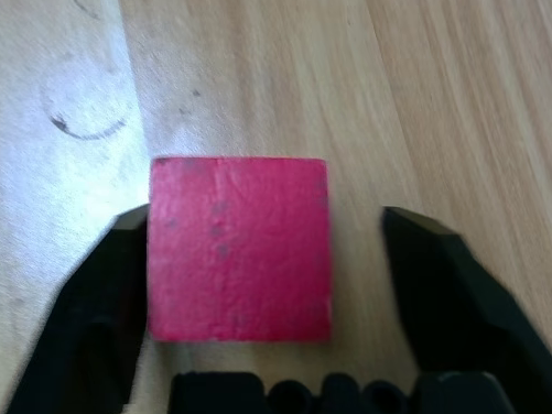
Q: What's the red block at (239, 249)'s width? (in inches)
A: approx. 1.6 in
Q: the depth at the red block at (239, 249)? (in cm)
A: approx. 9.6 cm
